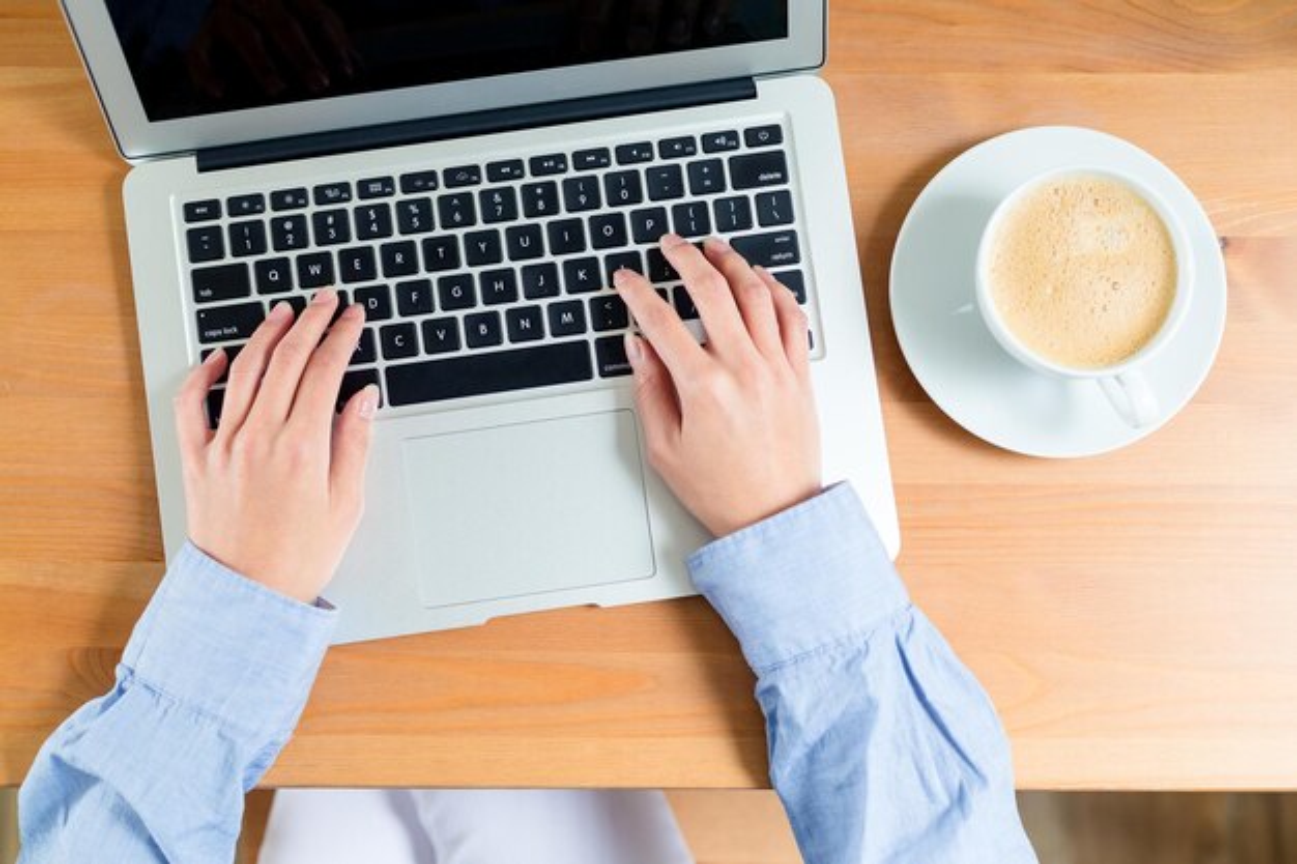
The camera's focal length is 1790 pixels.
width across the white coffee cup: 9cm.
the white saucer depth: 80cm.
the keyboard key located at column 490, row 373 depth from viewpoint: 80cm.
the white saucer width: 15cm.
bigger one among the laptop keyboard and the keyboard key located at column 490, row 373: The laptop keyboard.
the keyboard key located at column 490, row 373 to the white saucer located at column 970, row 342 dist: 22cm.
